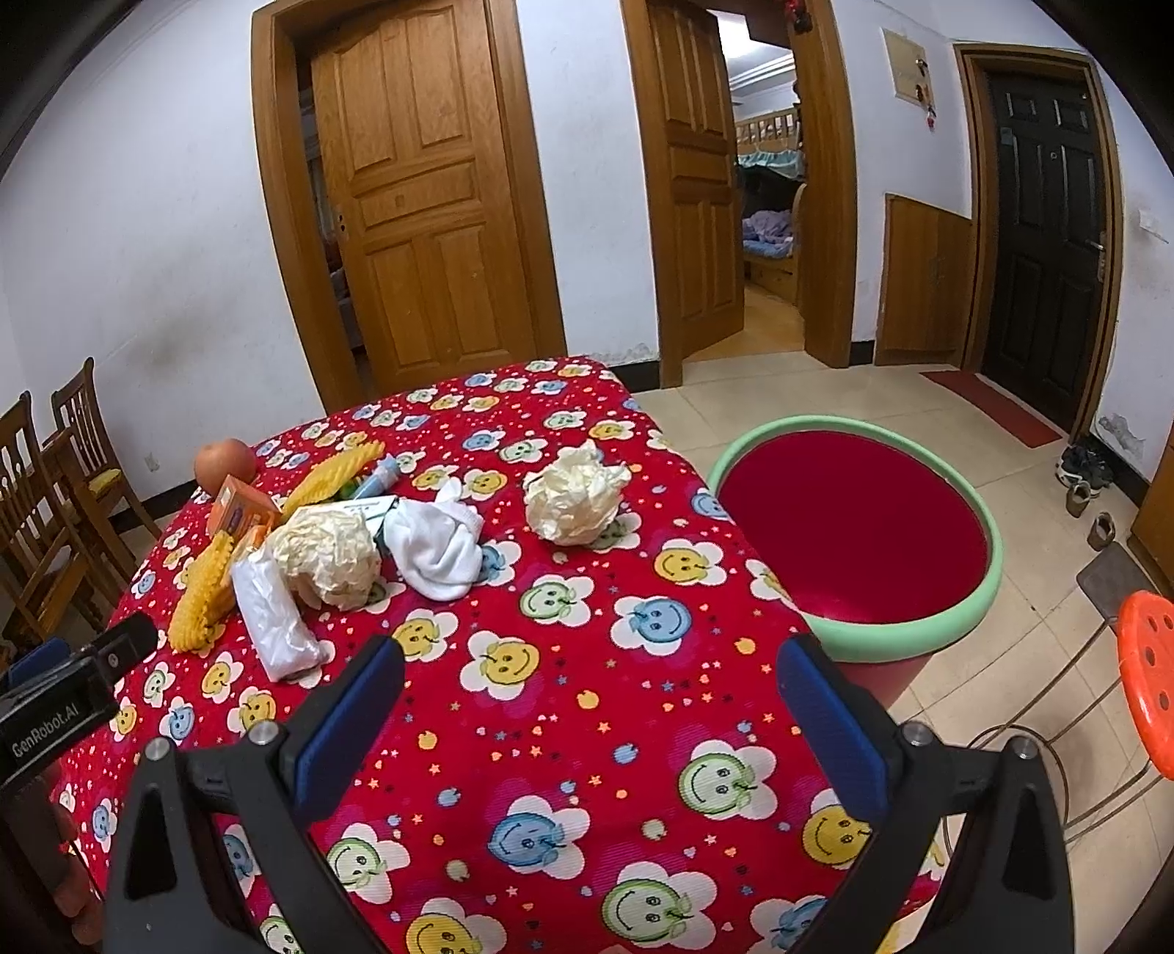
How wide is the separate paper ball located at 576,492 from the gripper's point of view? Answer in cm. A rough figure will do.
5
